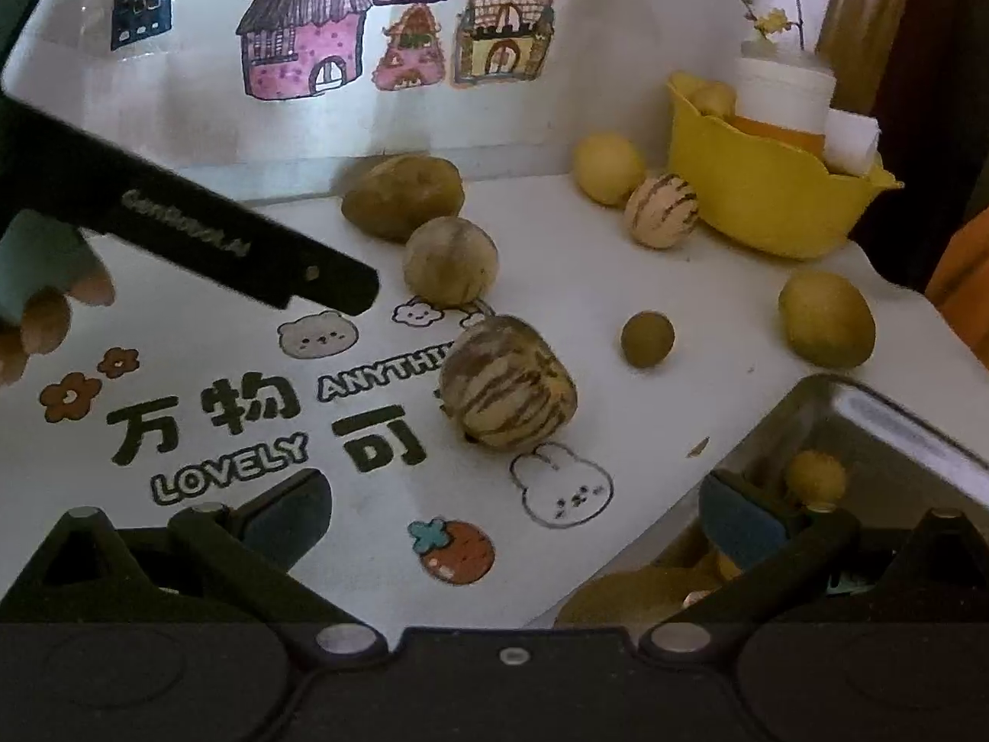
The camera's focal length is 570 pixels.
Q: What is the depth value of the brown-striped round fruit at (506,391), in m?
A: It's 0.203 m away.
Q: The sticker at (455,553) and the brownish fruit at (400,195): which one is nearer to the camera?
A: The sticker, by the look of it.
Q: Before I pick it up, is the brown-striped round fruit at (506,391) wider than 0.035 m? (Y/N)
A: Y
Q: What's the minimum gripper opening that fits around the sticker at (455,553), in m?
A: About 0.029 m.
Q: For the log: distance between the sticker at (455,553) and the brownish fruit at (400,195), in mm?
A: roughly 207 mm
